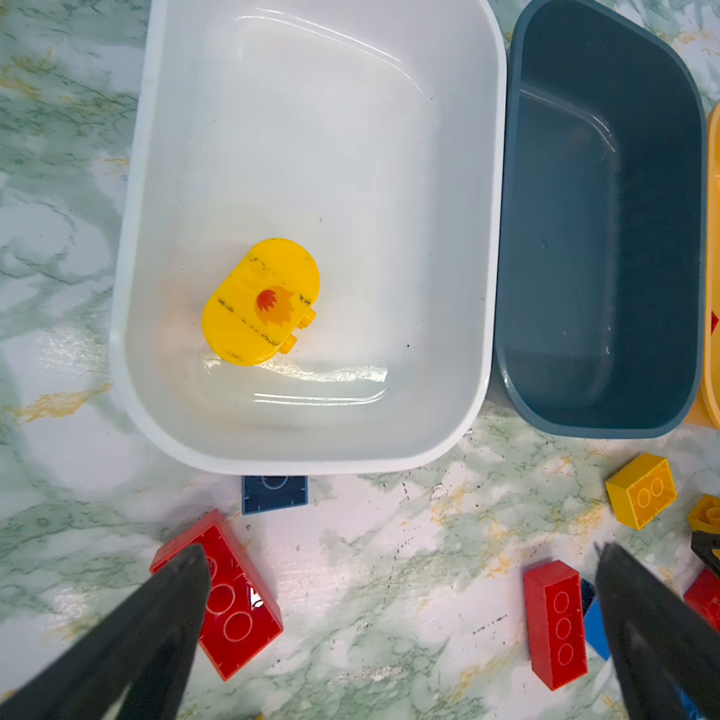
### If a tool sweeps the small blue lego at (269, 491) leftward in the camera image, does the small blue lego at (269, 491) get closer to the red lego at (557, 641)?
no

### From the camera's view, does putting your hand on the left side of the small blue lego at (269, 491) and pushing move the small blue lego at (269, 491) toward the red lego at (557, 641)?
yes

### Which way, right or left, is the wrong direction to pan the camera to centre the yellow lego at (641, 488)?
left

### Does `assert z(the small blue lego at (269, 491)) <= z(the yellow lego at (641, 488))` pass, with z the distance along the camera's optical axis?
yes

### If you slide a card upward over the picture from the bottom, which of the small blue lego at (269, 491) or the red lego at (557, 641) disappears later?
the small blue lego

